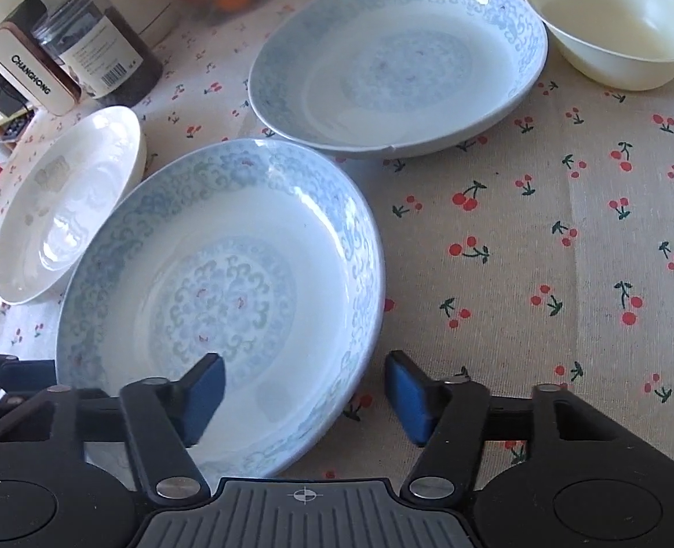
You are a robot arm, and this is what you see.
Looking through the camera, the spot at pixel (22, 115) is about 86.6cm away.
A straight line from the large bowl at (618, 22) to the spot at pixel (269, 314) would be 27.7cm long.
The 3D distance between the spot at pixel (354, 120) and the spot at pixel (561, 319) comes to 14.7cm.
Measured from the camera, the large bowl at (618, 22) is 19.9cm away.
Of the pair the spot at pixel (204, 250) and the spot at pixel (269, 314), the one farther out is the spot at pixel (204, 250).
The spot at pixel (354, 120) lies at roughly 22.7cm from the camera.
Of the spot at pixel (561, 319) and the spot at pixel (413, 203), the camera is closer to the spot at pixel (561, 319).
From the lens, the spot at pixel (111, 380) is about 19.6cm away.
